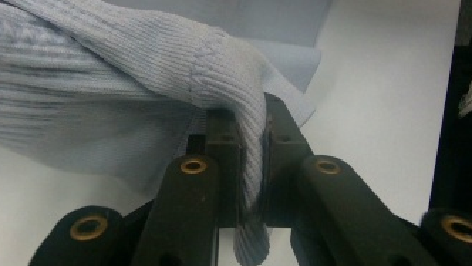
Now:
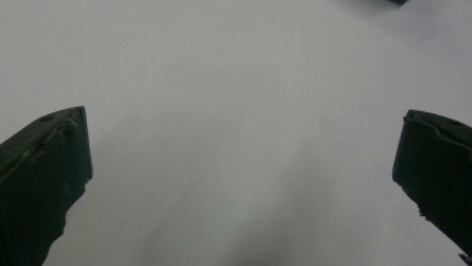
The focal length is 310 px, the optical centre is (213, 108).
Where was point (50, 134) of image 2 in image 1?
on the gripper
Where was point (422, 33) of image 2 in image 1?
hidden
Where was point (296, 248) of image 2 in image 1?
out of view
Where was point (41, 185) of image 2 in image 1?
on the gripper
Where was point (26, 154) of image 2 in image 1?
on the gripper
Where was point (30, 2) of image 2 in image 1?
out of view
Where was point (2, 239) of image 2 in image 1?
on the gripper
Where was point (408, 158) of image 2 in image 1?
on the gripper
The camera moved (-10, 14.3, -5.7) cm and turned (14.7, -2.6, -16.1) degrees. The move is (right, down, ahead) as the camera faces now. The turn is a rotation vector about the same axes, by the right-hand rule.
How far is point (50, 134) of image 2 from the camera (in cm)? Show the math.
Same point in image 1: it moves with the camera, so can't triangulate
Depth ~ 7.2 cm
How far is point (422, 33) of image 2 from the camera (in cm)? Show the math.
Same point in image 1: hidden, so can't triangulate
Depth ~ 21.7 cm
